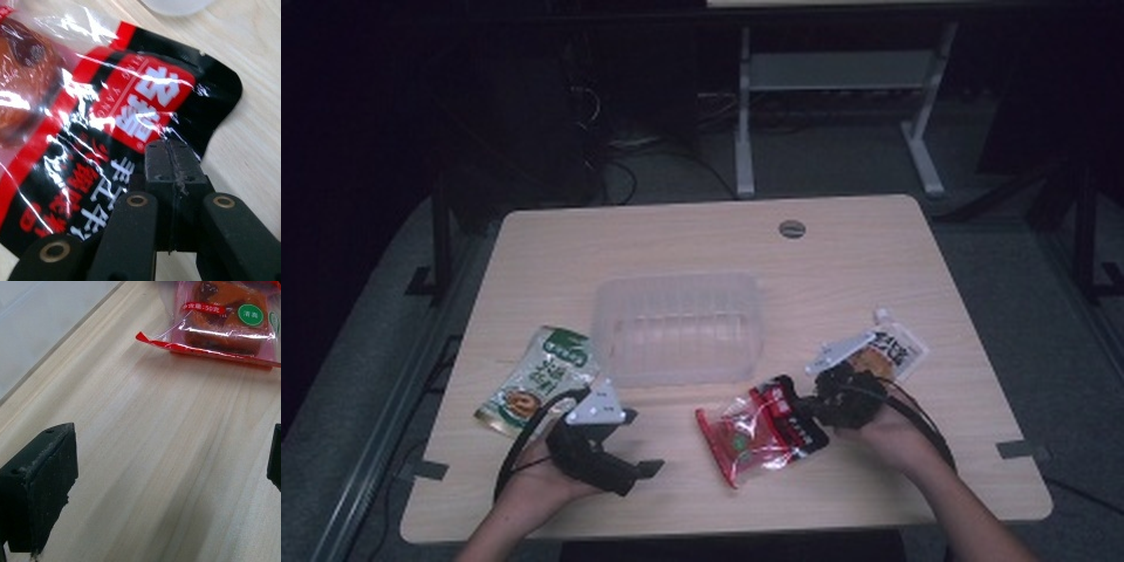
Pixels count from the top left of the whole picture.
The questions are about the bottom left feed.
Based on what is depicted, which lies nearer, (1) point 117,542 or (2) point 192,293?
(1) point 117,542

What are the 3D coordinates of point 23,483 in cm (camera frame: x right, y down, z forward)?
(-2.9, 1.5, 6.3)

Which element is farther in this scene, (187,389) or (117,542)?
(187,389)

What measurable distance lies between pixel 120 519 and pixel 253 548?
0.221 ft

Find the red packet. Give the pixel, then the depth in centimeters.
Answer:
(227, 321), 16.6 centimeters

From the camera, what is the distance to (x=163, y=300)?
7.86 inches

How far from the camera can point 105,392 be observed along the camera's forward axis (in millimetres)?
159

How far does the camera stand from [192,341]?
16.8 centimetres

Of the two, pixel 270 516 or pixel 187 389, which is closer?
pixel 270 516

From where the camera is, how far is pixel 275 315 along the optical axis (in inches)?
6.92

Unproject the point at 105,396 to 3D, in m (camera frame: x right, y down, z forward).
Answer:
(-0.021, -0.016, 0.158)

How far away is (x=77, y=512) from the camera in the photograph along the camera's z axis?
5.02 inches

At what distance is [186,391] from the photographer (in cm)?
16.2

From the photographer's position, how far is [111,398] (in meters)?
0.157

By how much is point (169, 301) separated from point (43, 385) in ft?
0.383

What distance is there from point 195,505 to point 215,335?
0.353 ft

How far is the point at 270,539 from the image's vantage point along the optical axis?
0.124 m

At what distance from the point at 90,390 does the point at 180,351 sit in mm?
65
